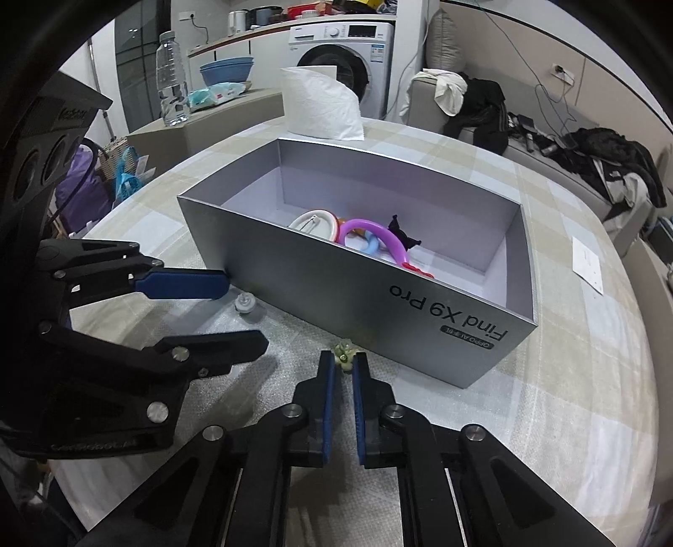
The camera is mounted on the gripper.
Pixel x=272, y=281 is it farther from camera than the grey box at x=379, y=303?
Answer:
yes
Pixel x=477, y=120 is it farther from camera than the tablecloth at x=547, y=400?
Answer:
yes
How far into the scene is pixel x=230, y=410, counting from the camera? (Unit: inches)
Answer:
4.3
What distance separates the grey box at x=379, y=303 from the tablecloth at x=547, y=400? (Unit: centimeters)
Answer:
12.7
